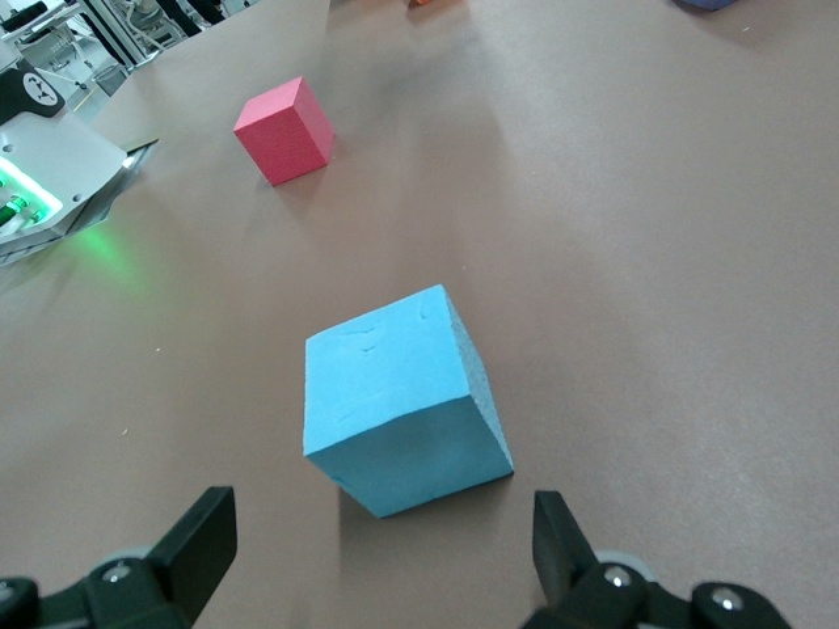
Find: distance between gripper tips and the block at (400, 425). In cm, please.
2.5 cm
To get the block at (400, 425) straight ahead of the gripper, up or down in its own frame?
up
